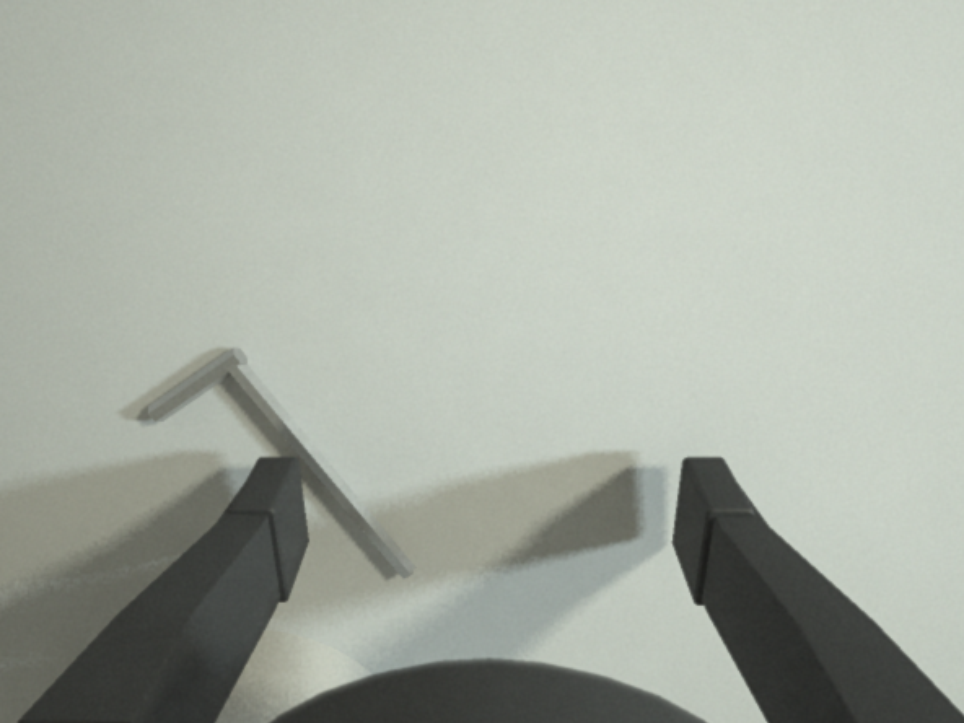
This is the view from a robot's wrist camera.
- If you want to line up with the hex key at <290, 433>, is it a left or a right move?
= left
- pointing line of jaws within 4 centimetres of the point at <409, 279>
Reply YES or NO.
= NO
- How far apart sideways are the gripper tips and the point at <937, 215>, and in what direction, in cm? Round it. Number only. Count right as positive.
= +9
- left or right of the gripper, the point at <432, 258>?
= left
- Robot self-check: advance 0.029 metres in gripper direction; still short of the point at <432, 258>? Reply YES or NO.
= NO
